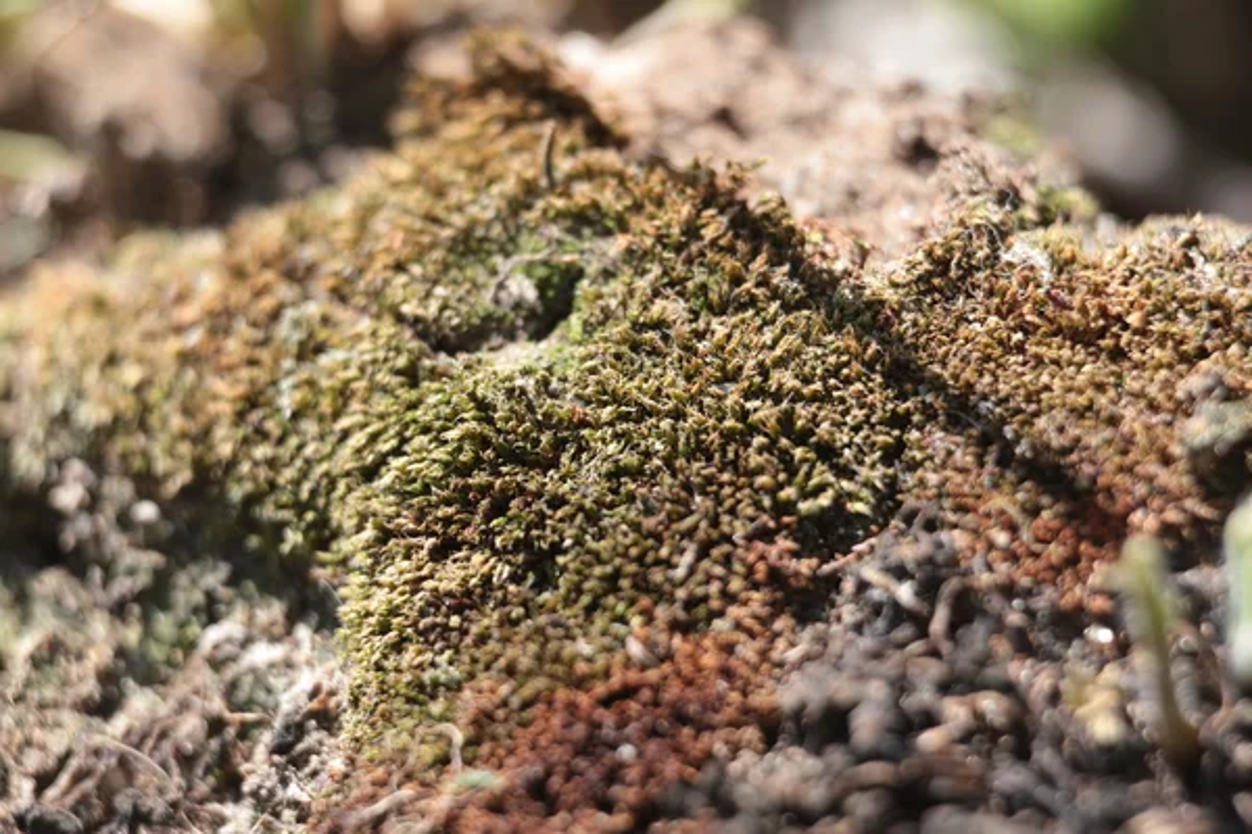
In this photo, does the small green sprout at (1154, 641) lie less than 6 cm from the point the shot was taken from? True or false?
false

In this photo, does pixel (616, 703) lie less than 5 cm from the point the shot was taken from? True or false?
false

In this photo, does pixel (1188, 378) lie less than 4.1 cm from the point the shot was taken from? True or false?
false

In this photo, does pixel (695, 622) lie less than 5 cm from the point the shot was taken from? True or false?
false

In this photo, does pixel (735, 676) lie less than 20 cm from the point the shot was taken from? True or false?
true

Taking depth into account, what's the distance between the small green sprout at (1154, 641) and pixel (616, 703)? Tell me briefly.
The Euclidean distance from the small green sprout at (1154, 641) to pixel (616, 703) measures 3.1 cm.

